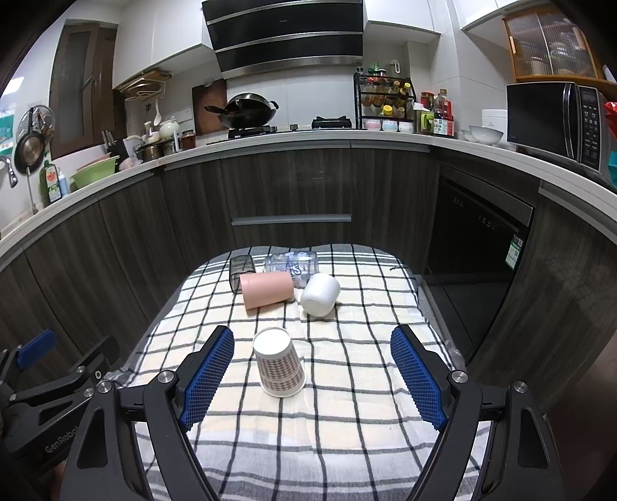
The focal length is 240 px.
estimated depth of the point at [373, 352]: 37.1 cm
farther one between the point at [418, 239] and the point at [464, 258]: the point at [418, 239]
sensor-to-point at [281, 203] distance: 106.1 cm
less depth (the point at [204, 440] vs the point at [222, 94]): the point at [204, 440]
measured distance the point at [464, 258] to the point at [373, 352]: 59.7 cm
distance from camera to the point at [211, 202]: 107.4 cm
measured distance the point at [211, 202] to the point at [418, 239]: 104.1 cm
